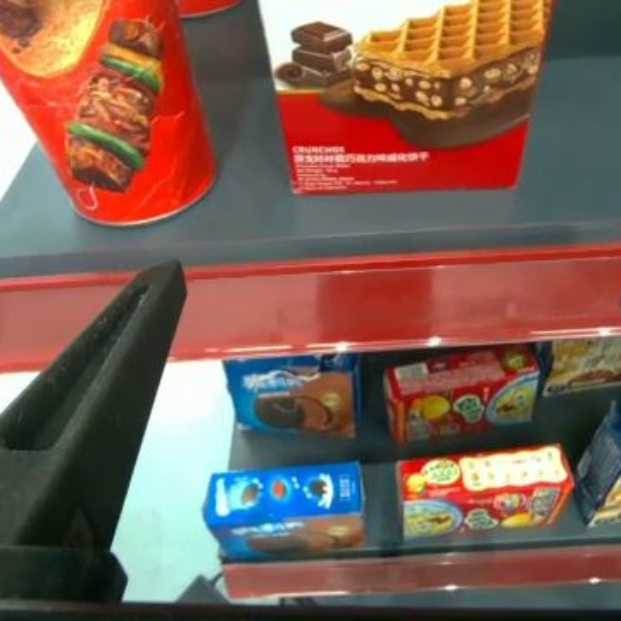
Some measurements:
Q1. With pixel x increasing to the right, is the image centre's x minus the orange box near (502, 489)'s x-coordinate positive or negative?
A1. Negative

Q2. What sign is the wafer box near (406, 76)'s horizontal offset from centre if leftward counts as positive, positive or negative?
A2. Negative

